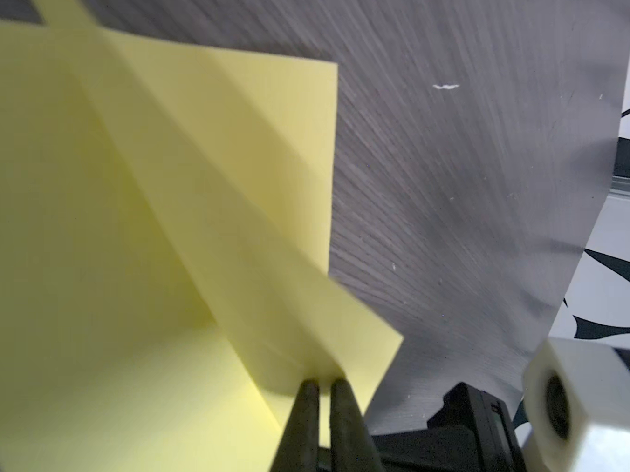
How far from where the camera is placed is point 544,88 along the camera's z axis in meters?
0.23

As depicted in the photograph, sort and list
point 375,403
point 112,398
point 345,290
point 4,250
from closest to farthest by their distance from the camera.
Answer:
point 4,250
point 112,398
point 345,290
point 375,403

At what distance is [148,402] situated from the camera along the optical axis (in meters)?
0.09

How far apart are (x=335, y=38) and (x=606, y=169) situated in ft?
2.23

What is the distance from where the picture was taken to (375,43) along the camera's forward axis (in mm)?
108

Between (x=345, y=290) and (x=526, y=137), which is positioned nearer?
(x=345, y=290)

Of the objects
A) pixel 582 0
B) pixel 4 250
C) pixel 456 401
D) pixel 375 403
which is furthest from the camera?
pixel 582 0

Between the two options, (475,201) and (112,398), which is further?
(475,201)

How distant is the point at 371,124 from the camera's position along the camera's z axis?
0.12m

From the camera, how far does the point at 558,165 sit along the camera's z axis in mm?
320

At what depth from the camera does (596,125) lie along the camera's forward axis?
15.32 inches

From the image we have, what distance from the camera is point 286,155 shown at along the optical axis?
9.6 cm

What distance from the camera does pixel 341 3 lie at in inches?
3.71

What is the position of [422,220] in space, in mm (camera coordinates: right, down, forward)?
(57, -8, 165)

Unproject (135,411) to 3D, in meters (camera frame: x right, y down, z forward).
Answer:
(-0.051, 0.046, 0.091)

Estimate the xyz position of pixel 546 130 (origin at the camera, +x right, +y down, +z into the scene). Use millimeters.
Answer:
(198, -85, 260)

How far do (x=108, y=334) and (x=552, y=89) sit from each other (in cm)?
31.8

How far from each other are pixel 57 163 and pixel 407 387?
8.72 inches

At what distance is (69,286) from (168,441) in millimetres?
59

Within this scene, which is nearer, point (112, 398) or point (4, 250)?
point (4, 250)

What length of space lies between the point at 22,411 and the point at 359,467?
0.08 meters

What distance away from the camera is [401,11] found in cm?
11.2

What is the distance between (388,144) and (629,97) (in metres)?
0.62
